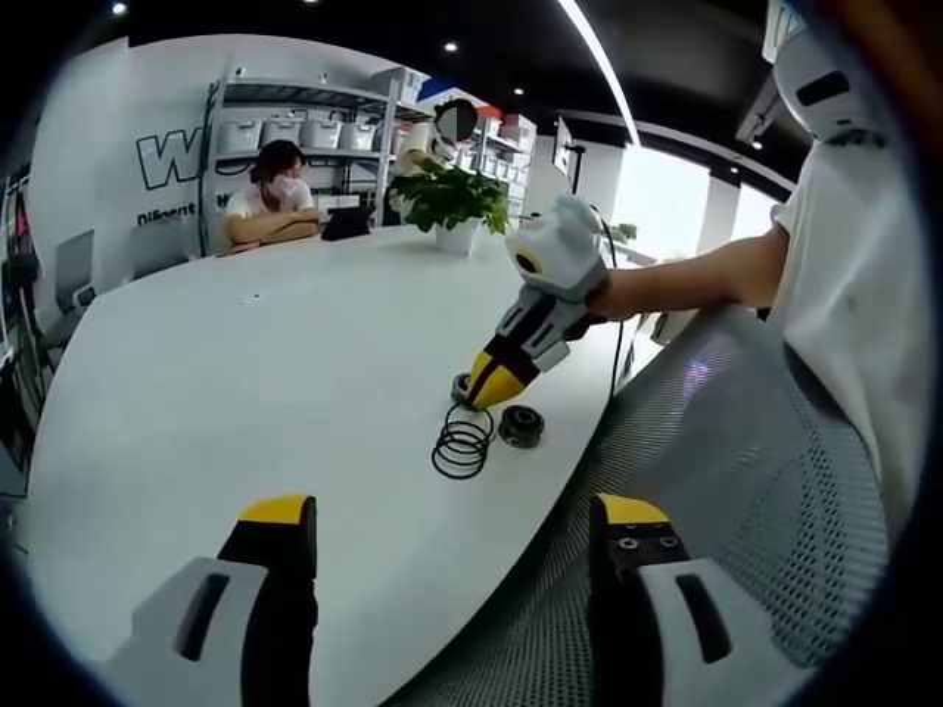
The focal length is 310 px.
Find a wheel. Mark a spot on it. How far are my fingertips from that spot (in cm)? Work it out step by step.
Where the fingertips would meet: at (472, 503), depth ≈ 11.6 cm
Wheel: at (520, 427), depth ≈ 27.3 cm
Ahead = object depth - fingertip depth = 27.3 - 11.6 = 15.7 cm
Right of the fingertips ≈ 4.8 cm
Down from the fingertips ≈ 0.5 cm
Total distance = √(ahead² + right² + down²) = √(15.7² + 4.8² + 0.5²) = 16.4 cm
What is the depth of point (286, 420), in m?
0.258
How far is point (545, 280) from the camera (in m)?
0.253
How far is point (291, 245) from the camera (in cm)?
90.1
